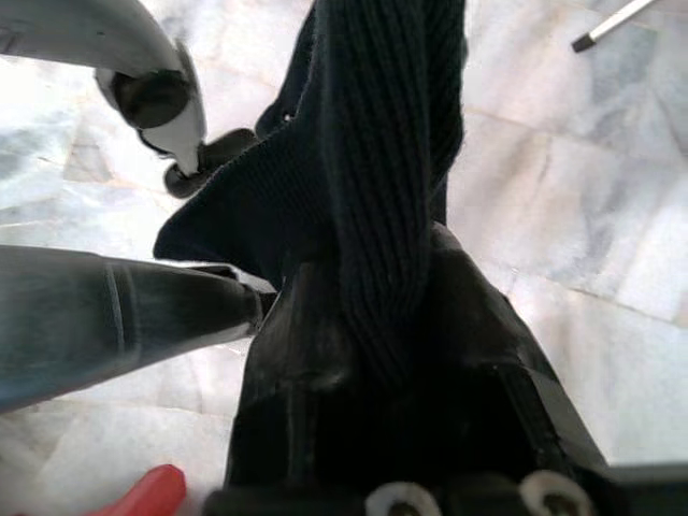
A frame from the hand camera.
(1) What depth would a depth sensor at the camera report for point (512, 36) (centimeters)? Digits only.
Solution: 86.5
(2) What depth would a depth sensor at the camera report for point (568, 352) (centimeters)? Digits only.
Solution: 78.9
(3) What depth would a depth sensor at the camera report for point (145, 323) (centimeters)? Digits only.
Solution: 31.6
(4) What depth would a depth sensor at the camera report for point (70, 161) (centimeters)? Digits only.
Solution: 84.5
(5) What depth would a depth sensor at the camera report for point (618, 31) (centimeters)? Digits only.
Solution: 86.5
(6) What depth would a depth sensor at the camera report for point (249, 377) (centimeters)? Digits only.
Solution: 6.1
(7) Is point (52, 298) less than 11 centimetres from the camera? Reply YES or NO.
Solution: NO
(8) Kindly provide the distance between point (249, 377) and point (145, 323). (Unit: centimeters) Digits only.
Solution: 28.8
